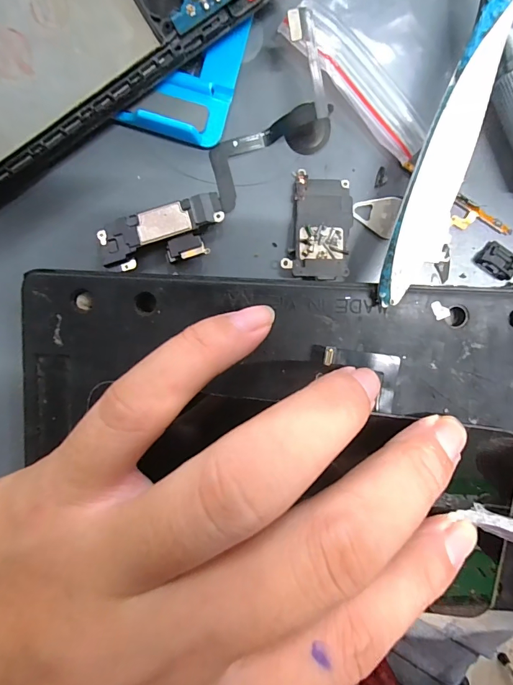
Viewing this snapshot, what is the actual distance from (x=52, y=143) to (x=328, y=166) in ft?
0.29

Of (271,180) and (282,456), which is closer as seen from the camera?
(282,456)

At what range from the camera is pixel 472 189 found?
13.2 centimetres

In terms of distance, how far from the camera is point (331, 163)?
0.13 meters

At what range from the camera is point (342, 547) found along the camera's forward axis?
80mm

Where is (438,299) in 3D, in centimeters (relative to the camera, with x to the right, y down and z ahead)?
(5.8, -1.4, 12.0)

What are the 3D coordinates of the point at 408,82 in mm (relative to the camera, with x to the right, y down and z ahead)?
(50, -86, 125)

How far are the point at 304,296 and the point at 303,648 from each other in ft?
0.31

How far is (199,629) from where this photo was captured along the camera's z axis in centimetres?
7.7

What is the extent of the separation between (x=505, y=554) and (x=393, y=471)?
0.07 metres

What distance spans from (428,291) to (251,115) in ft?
0.28

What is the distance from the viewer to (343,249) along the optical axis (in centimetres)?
12.9

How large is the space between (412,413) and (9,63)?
0.17 m

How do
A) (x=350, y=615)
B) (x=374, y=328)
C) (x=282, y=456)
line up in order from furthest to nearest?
1. (x=374, y=328)
2. (x=350, y=615)
3. (x=282, y=456)

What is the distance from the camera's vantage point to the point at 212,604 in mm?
78

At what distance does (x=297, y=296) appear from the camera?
120mm

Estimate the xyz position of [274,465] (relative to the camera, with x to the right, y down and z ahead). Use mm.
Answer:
(4, 24, 75)

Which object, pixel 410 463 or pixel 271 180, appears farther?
pixel 271 180

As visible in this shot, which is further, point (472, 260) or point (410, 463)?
point (472, 260)

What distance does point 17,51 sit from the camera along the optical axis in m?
0.11

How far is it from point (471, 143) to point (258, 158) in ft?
0.22

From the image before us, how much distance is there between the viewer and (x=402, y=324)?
0.12m

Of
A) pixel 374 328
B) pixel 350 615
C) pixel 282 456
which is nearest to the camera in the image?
pixel 282 456
